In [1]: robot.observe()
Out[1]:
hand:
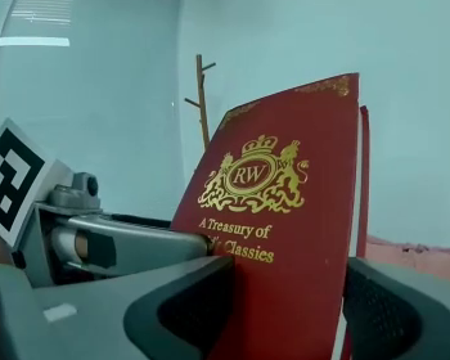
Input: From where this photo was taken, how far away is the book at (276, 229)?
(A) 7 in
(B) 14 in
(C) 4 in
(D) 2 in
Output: C
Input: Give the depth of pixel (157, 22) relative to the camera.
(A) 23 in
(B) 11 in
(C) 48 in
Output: C
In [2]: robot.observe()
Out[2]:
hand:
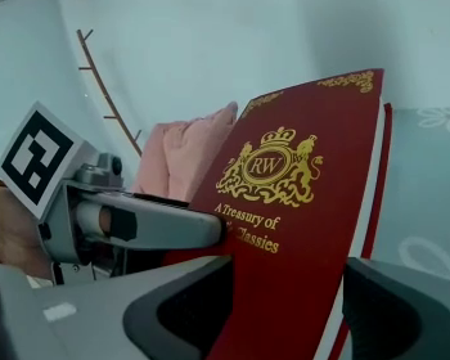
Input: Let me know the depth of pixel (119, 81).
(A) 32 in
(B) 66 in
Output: B
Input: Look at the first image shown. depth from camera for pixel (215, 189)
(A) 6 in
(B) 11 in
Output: A
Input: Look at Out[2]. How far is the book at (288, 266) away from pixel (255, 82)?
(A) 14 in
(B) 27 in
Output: B
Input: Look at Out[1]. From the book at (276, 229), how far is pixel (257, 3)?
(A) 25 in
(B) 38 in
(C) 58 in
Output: C
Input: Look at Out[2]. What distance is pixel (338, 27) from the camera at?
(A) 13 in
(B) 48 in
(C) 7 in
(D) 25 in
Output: A
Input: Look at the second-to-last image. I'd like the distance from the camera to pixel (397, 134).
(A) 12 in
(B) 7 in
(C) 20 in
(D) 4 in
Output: C
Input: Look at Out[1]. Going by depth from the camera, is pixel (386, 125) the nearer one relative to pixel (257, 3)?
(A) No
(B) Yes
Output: B
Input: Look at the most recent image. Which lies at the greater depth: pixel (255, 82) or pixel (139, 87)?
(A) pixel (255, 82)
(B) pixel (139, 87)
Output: B
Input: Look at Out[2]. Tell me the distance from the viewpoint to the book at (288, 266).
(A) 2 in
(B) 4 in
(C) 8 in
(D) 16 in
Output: B
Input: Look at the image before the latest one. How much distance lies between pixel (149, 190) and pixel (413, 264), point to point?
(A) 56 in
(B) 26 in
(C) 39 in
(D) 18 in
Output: A
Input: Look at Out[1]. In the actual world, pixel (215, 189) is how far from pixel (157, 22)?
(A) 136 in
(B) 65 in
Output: B
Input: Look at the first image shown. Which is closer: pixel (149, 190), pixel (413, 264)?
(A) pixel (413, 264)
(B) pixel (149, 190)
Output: A
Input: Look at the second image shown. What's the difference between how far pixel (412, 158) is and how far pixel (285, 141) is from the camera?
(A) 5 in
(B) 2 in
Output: A
